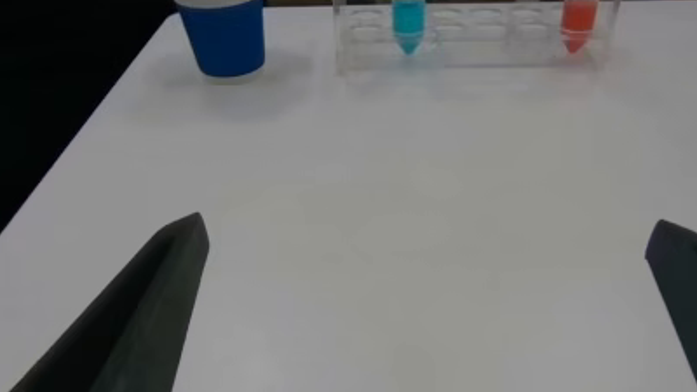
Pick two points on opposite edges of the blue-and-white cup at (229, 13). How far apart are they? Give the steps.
Actual size: about 6.4 cm
Edges: (181, 16), (263, 11)
Size in pixels = sqrt((263 - 181)^2 + (16 - 11)^2) = 82 px
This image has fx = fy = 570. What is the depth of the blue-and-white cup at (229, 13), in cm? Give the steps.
Depth = focal length * actual size / size in pixels = 570 * 6.4 / 82 = 44.5 cm
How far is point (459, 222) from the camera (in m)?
0.35
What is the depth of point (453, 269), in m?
0.32
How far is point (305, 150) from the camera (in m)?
0.41
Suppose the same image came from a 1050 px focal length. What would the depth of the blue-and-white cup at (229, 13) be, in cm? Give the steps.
Depth = focal length * actual size / size in pixels = 1050 * 6.4 / 82 = 82.0 cm
